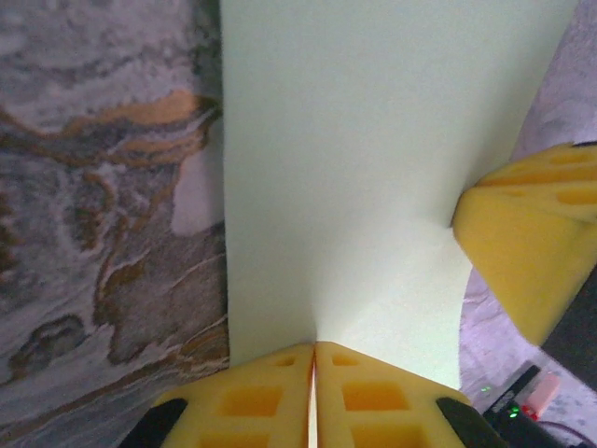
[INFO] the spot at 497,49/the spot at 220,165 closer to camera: The spot at 220,165.
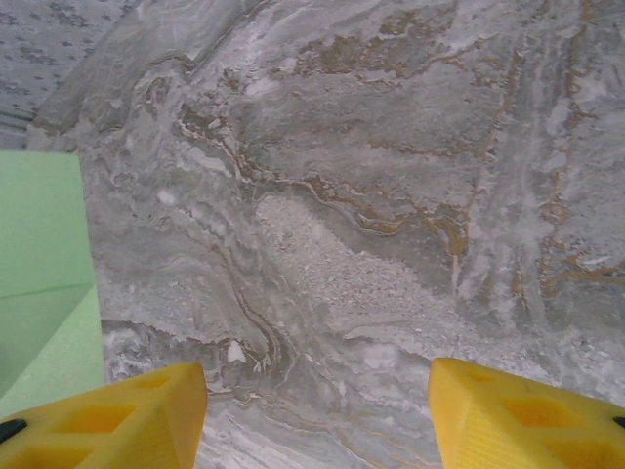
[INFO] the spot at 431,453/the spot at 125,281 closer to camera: The spot at 431,453.
